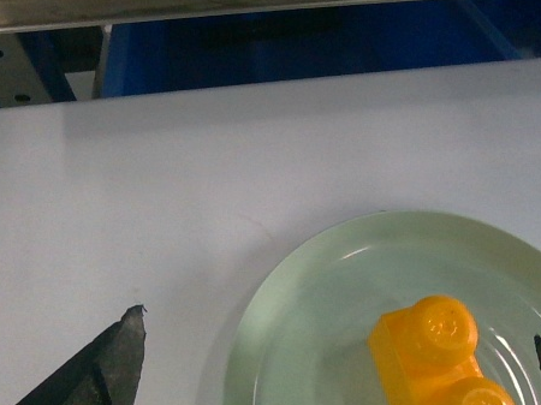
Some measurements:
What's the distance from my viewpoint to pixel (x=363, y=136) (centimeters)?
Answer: 29.1 centimeters.
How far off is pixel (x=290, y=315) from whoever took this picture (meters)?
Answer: It's 0.224 meters away.
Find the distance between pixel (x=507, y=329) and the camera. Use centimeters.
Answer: Close to 22.3 centimeters.
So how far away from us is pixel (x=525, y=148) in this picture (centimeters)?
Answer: About 28.9 centimeters.
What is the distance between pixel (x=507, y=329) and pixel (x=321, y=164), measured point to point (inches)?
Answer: Straight line: 5.2 inches.
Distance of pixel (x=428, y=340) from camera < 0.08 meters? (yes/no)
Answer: No.
